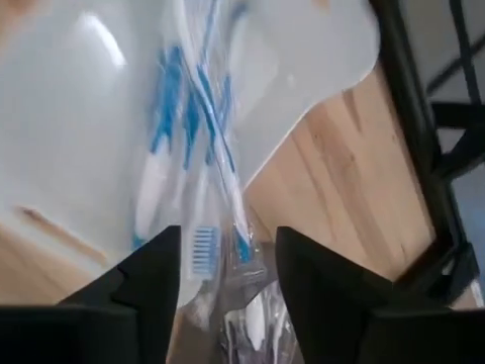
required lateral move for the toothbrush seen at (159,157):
left
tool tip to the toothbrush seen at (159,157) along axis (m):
0.079
